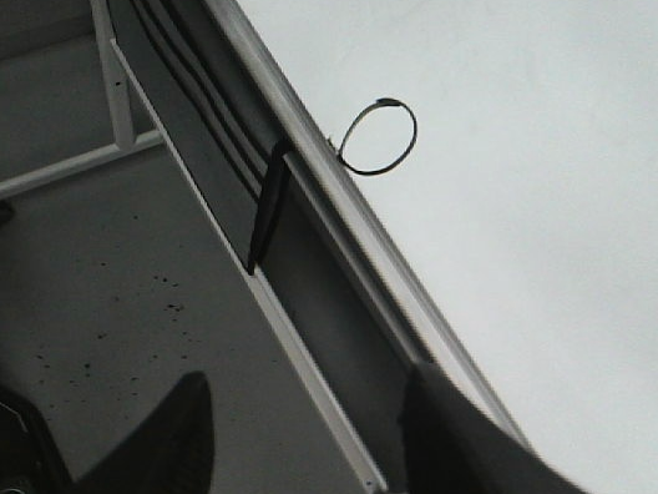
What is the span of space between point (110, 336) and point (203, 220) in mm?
287

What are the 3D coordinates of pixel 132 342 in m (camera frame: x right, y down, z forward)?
(-0.355, 0.172, 1.097)

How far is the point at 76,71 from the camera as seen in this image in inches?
51.25

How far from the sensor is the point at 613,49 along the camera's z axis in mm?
273

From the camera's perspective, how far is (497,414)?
0.33 meters

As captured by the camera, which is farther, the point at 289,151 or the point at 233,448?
the point at 233,448

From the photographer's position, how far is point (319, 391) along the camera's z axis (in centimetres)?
71.0

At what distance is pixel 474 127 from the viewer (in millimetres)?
318

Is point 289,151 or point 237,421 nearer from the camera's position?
point 289,151

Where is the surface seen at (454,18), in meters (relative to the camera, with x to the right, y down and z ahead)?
(0.064, -0.118, 0.317)

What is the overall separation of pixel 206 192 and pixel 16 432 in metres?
0.48

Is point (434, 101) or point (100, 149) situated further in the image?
point (100, 149)

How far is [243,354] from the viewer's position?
112.8cm

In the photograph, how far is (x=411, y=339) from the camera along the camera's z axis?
45.5 cm

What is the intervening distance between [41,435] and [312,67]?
821mm

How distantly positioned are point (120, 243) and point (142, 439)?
1.15 metres

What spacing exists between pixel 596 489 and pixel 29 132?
1.23 meters

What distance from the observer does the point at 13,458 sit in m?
0.87

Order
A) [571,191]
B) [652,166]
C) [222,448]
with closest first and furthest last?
[652,166]
[571,191]
[222,448]

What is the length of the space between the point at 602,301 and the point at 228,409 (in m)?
0.89

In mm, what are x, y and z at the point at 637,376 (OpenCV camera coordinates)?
(140, 59, 284)

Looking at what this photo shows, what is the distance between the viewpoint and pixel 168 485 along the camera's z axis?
79 mm

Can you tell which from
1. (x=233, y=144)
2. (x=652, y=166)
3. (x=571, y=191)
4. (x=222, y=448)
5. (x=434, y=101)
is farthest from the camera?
(x=222, y=448)
